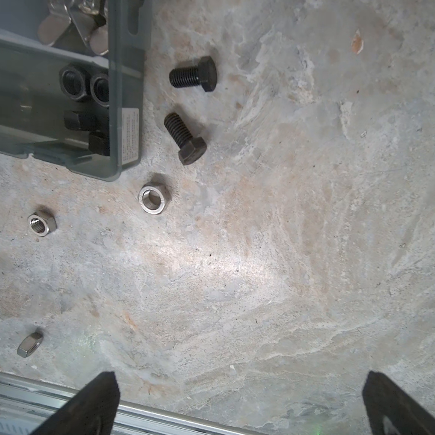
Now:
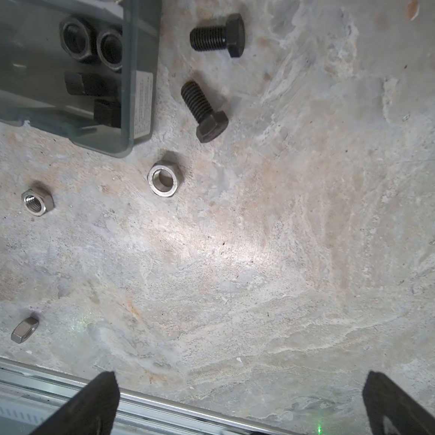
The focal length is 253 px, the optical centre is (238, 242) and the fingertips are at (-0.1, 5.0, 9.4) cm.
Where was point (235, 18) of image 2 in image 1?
[205, 60]
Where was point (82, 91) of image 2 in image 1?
[78, 127]
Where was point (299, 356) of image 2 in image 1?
[289, 361]
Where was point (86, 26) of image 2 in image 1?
[82, 72]
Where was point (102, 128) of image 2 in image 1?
[96, 156]
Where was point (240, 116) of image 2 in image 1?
[218, 140]
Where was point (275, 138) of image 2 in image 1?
[250, 157]
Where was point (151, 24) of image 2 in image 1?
[134, 68]
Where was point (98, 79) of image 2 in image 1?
[92, 116]
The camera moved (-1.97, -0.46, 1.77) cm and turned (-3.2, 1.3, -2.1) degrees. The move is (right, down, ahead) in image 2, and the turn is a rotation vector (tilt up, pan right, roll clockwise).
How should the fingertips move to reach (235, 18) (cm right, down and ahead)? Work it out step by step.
Same point in image 1: (205, 60)
Lens distortion: small
Corrected for the turn = (205, 60) rotated by (3.2, -1.3, 2.1) degrees = (205, 36)
Shift in x = 205 - 235 = -30 px
Pixels from centre = 205 - 238 = -33 px
Depth = (focal length * move right - pixels from centre * move ahead) / shift = (253 * (-1.97) - (-33) * 1.77) / (-30) = (-498.41 - (-58.41)) / (-30) = -440 / (-30) = 14.7 cm
Right of the camera ≈ -0.2 cm
Down from the camera ≈ -12.2 cm
From the fingertips = (right, down, depth) - fingertips = (-0.2, -12.2, 14.7) - (-0.1, 5.0, 9.4) = (-0.1, -17.2, 5.3) cm
Between the fingers? no
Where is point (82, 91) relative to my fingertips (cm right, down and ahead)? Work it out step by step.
Same point in image 1: (78, 127)
Lens distortion: small
Corrected for the turn = (78, 127) rotated by (3.2, -1.3, 2.1) degrees = (70, 101)
Shift in x = 70 - 82 = -12 px
Pixels from centre = 70 - 238 = -168 px
Depth = (focal length * move right - pixels from centre * move ahead) / shift = (253 * (-1.97) - (-168) * 1.77) / (-12) = (-498.41 - (-297.36)) / (-12) = -201.05 / (-12) = 16.8 cm
Right of the camera ≈ -10.4 cm
Down from the camera ≈ -9.5 cm
From the fingertips = (right, down, depth) - fingertips = (-10.4, -9.5, 16.8) - (-0.1, 5.0, 9.4) = (-10.3, -14.5, 7.4) cm
Between the fingers? no
